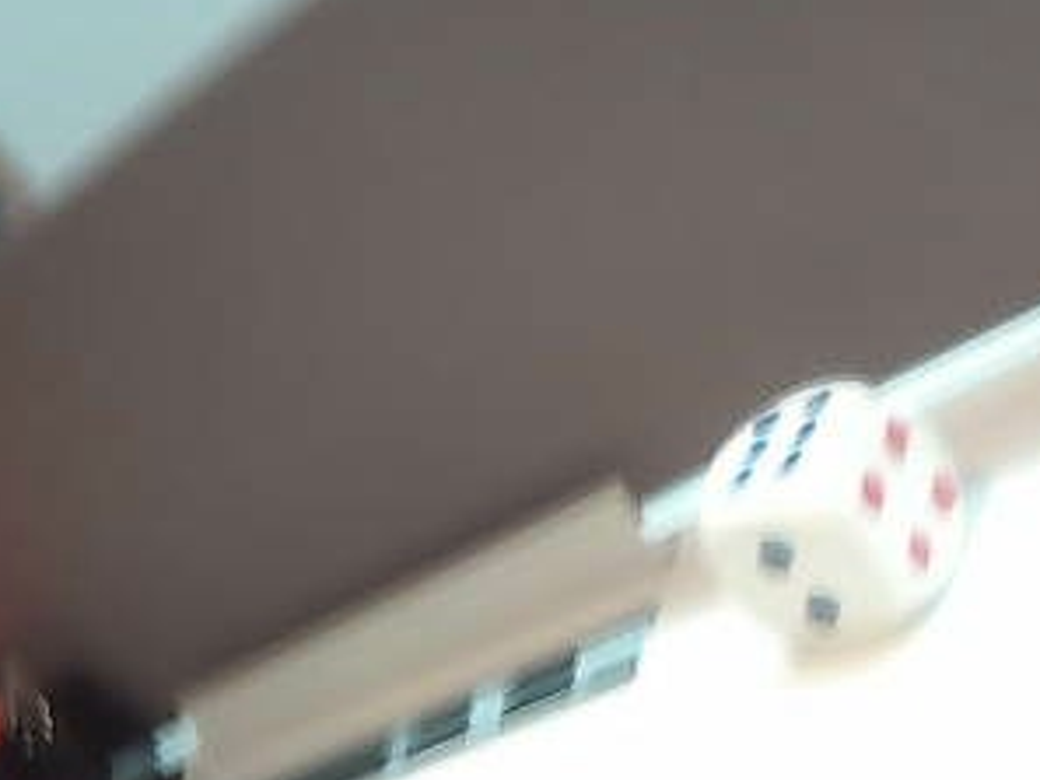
- Does the die need moving right or left to be centred horizontally in the frame?
- Left.
- Is the width of the die over 180 mm?
- No.
